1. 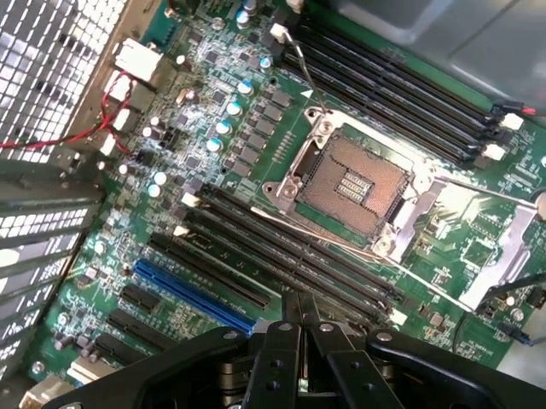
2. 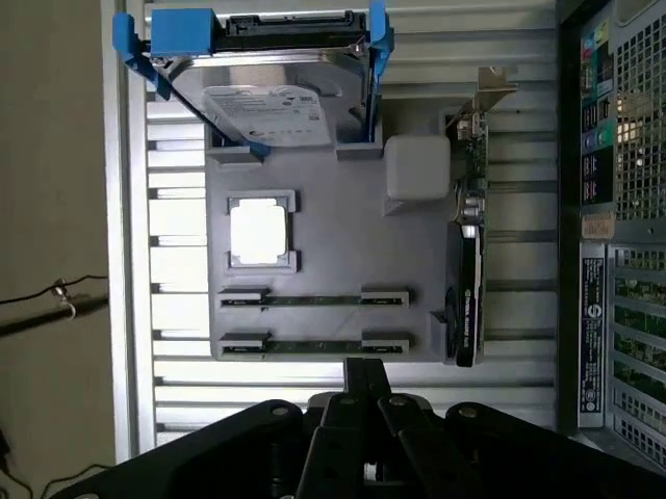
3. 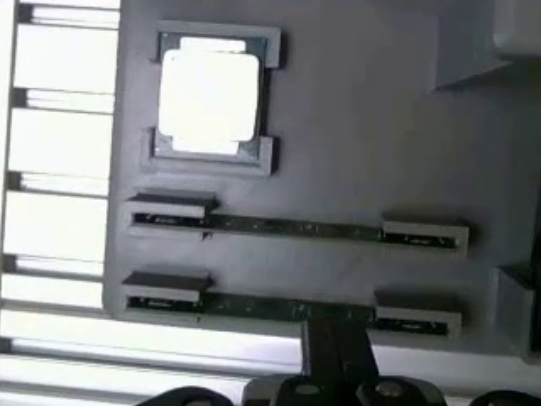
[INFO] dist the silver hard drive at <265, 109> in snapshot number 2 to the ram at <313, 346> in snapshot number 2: 18.3 centimeters.
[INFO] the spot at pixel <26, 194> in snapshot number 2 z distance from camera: 124.4 centimeters.
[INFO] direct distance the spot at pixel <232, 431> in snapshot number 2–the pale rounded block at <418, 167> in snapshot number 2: 13.5 centimeters.
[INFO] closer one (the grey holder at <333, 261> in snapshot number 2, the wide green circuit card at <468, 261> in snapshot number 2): The wide green circuit card.
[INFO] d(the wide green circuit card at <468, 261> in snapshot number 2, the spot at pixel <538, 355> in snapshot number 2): 14.0 centimeters.
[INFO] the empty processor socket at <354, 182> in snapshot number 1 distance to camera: 21.9 centimeters.
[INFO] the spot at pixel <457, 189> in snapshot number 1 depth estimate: 21.5 centimeters.
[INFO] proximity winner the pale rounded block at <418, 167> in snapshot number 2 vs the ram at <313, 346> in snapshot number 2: The pale rounded block.
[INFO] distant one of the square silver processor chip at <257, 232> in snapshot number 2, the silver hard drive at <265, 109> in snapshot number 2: The square silver processor chip.
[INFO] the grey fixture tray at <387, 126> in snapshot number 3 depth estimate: 29.4 centimeters.
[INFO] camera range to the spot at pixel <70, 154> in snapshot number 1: 20.2 centimeters.
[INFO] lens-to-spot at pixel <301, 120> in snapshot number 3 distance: 29.7 centimeters.
